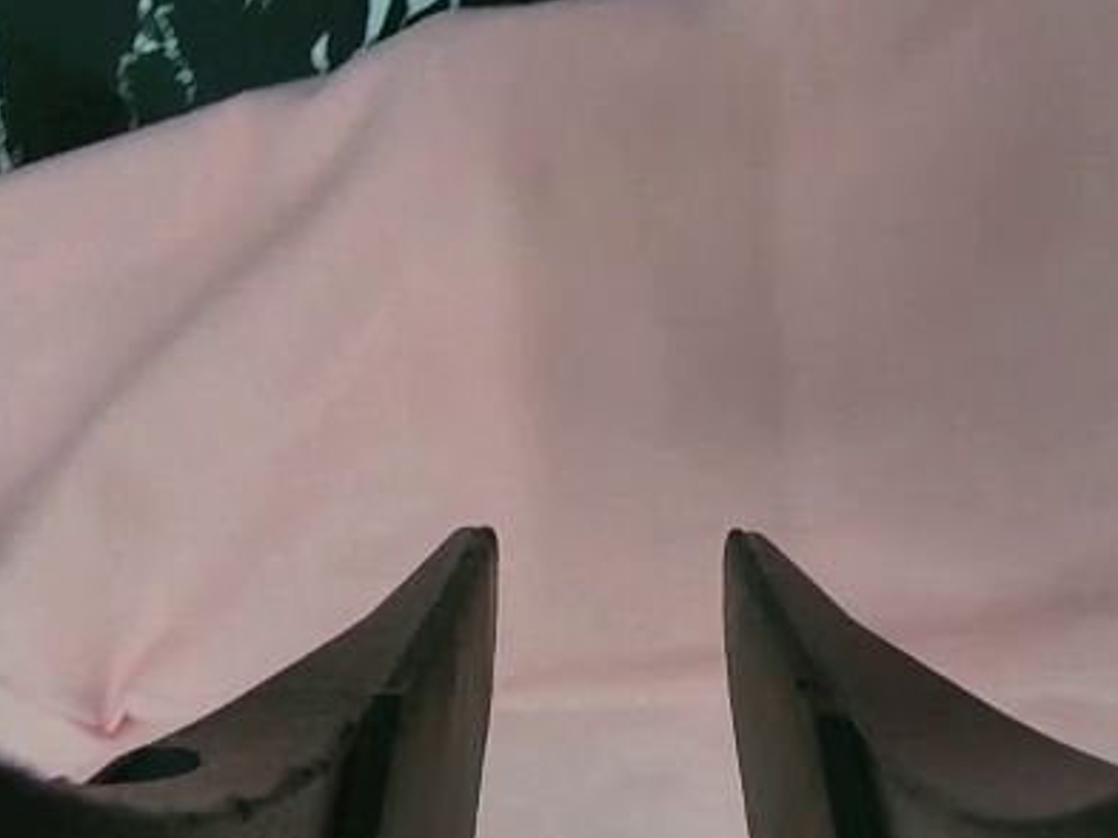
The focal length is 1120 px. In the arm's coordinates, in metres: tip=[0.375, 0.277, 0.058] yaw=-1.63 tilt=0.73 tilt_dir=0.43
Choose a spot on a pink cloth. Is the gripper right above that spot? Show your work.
Pink cloth: at (1016, 232)
Where the gripper would land: (702, 477)
Offset right in the image ≈ 0.047 m
Offset up in the image ≈ 0.042 m
Image right, in the arm's axes = (cos(yaw), sin(yaw)) = (cos(-1.63), sin(-1.63)) = (-0.059, -0.998)
Image up, in the arm's axes = (-sin(yaw), cos(yaw)) = (0.998, -0.059)
Move = offset right × image right + offset up × image up = 0.047 × (-0.059, -0.998) + 0.042 × (0.998, -0.059) = (0.039, -0.049) m
New position = tip + move = (0.375, 0.277) + (0.039, -0.049) = (0.414, 0.228) m
Distance to move = √(0.039² + (-0.049)²) = 0.063 m
Lined up (within 0.02 m)? 0.063 ≥ 0.02, so no
